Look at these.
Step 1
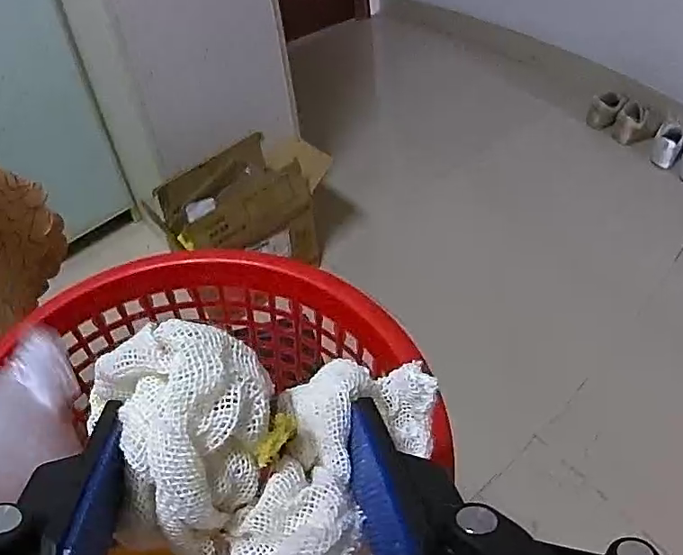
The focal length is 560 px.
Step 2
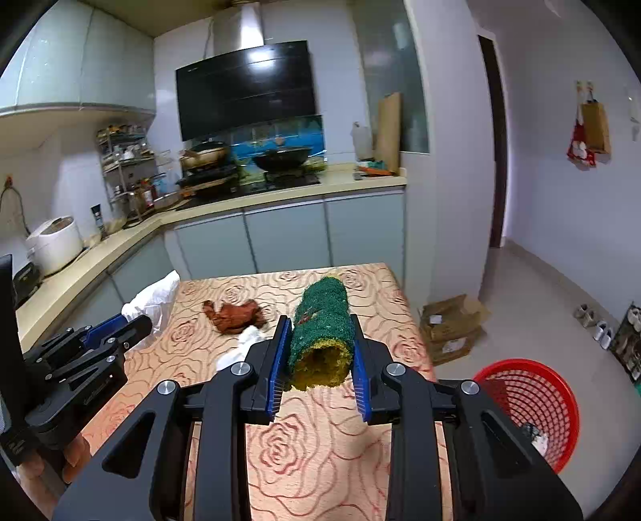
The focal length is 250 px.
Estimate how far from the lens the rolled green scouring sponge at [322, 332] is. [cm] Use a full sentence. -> The depth at the rolled green scouring sponge at [322, 332] is 9.4 centimetres.
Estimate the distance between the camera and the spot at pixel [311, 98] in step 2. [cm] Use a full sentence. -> The camera sees the spot at pixel [311, 98] in step 2 at a depth of 121.2 centimetres.
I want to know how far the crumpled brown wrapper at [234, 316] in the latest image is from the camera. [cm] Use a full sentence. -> The range from the camera to the crumpled brown wrapper at [234, 316] in the latest image is 37.8 centimetres.
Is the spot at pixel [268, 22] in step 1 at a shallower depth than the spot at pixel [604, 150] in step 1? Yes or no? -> Yes
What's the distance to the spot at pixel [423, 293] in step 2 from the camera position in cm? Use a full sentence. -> The spot at pixel [423, 293] in step 2 appears at a camera distance of 106.2 centimetres.
